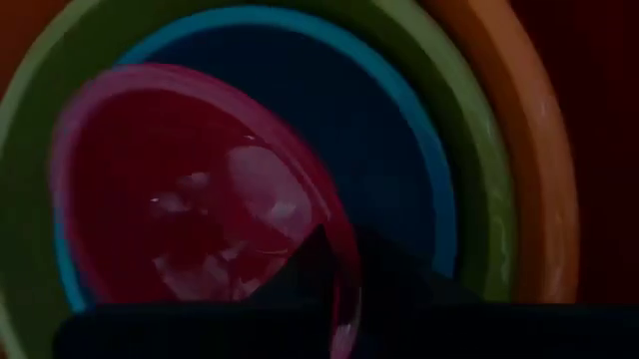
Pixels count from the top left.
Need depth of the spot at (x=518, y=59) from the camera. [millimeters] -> about 77 millimeters
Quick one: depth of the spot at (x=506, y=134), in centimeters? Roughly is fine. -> about 8 centimeters
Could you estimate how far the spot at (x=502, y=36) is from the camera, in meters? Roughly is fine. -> about 0.08 meters
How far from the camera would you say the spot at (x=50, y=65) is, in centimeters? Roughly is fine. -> about 12 centimeters
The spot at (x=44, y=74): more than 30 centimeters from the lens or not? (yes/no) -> no
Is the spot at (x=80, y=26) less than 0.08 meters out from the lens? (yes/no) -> no
